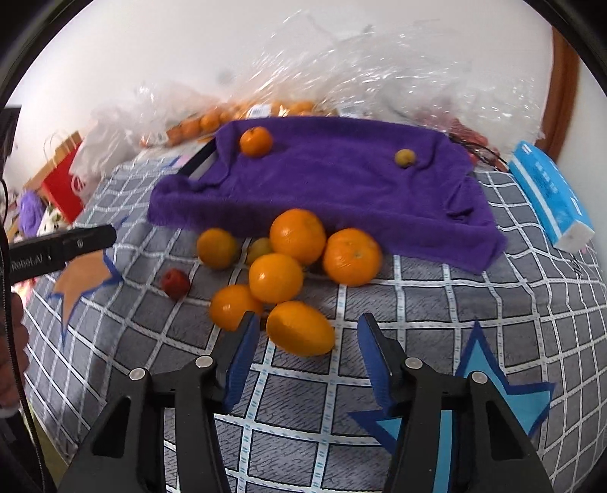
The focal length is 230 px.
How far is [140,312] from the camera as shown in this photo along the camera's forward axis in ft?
0.518

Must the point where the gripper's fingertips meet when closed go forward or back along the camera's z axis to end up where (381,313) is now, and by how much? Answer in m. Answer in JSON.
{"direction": "forward", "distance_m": 0.023}

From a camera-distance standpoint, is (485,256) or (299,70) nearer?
(485,256)

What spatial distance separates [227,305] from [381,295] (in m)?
0.106

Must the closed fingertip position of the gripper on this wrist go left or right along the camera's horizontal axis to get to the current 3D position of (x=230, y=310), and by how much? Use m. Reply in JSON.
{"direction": "left", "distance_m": 0.049}

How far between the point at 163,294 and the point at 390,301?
0.183 m

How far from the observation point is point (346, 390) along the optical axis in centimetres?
12.3

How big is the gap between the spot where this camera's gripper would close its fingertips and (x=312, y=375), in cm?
3.5

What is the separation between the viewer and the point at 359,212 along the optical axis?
0.165 m

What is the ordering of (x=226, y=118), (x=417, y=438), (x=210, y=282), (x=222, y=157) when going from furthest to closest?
(x=226, y=118)
(x=222, y=157)
(x=210, y=282)
(x=417, y=438)

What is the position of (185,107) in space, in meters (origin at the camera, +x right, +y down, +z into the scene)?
(-0.225, -0.277, 0.319)

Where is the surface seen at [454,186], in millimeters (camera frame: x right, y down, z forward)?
(153, -75, 201)

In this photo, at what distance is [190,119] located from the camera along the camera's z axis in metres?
0.354

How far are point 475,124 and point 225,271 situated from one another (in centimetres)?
46.1

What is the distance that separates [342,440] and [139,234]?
10.69 inches

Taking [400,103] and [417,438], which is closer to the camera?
[417,438]

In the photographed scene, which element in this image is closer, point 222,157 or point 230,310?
point 230,310

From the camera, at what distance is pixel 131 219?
239 millimetres

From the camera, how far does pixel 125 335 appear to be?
0.465 feet

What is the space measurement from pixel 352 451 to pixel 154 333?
16.0 centimetres

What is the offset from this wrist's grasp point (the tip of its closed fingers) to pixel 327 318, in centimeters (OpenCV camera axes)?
(1.2, 0.5, 2.7)

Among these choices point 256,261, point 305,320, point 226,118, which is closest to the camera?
point 305,320

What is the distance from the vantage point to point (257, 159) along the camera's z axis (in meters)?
0.280

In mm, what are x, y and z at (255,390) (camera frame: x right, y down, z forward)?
(-32, 79, 123)

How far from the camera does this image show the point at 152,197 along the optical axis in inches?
8.08

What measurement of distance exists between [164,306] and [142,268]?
59 millimetres

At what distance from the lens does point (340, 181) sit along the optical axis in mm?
239
